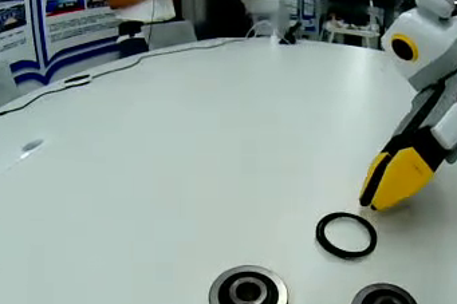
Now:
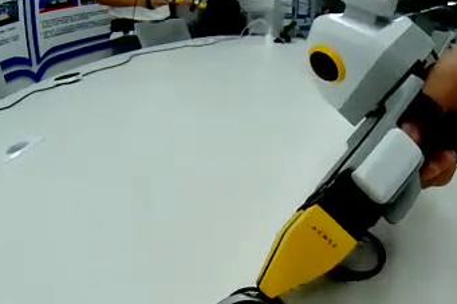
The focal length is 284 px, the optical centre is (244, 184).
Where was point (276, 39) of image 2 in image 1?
[281, 40]
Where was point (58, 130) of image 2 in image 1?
[71, 130]
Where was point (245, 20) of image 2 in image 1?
[251, 22]
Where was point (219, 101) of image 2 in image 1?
[225, 101]
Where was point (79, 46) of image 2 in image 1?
[87, 49]
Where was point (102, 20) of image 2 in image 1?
[109, 23]
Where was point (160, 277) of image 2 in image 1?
[170, 257]
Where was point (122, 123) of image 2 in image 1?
[133, 123]
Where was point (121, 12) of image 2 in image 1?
[127, 15]
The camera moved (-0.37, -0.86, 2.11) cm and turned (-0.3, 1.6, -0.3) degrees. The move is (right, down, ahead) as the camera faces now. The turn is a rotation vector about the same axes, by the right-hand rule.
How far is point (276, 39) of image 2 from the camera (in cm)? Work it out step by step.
Match in image 1: (281, 40)
Lens distortion: too large to triangulate
Depth by eye ~ 125.6 cm
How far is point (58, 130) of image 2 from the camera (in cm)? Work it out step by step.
Match in image 1: (71, 130)
Lens distortion: too large to triangulate
Depth by eye ~ 37.0 cm
